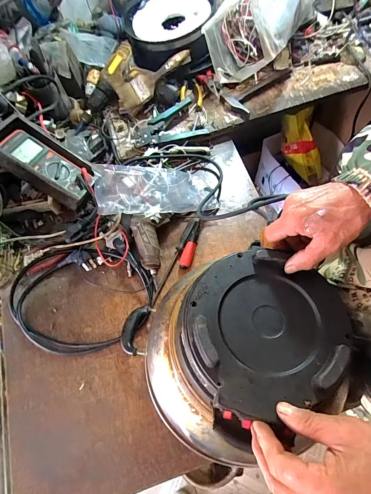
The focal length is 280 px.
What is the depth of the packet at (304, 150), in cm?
130.2
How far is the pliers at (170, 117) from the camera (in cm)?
67.9
